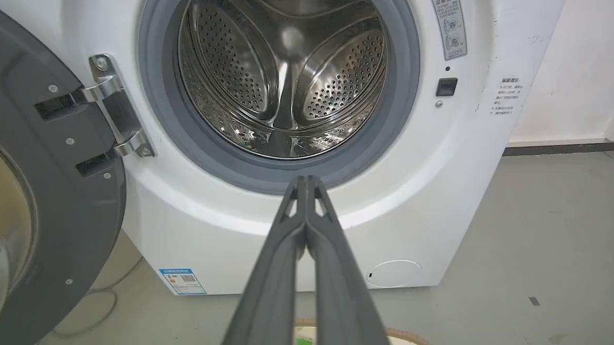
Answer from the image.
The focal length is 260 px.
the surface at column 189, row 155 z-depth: 0.373 meters
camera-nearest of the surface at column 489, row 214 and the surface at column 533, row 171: the surface at column 489, row 214
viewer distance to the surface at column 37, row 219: 0.283 meters
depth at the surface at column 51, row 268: 0.310 meters
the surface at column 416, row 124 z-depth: 0.341 meters
